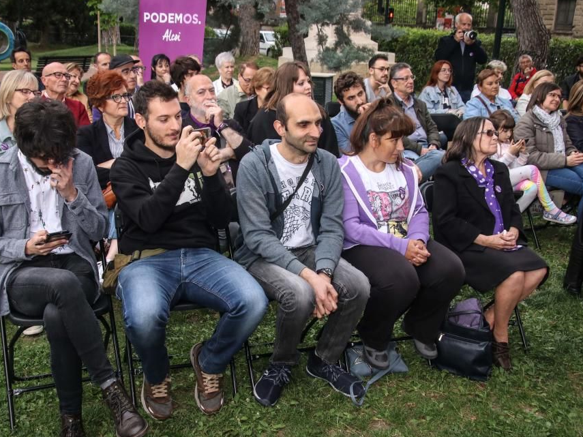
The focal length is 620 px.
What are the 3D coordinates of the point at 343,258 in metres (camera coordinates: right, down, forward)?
(0.31, 0.24, 3.69)

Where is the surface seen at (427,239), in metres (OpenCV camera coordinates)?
(0.83, 0.13, 3.80)

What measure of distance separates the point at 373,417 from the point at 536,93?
4039 millimetres

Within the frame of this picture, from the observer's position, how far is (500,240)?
12.7 feet

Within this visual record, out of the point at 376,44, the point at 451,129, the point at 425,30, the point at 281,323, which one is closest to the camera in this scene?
the point at 281,323

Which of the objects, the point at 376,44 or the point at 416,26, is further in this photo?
the point at 416,26

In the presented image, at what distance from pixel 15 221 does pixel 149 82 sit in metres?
1.05

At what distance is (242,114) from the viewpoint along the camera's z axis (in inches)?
221

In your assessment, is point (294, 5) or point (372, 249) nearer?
point (372, 249)

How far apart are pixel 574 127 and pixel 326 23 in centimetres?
358

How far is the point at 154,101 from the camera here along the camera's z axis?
338cm

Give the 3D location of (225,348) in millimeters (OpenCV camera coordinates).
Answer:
(-348, 684, 3249)

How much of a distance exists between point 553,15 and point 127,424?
3388 centimetres

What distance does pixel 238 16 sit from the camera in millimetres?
12332

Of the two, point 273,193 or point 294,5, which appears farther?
point 294,5

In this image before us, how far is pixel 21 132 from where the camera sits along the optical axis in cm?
312

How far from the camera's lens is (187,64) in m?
6.09

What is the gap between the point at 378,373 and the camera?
368cm

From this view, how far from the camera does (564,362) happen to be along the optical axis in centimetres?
386

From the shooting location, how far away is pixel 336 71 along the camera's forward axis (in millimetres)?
10360

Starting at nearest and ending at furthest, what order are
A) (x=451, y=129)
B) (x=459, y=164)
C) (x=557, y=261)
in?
(x=459, y=164) → (x=557, y=261) → (x=451, y=129)

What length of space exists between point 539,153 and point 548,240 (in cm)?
86

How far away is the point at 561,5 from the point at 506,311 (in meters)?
32.6
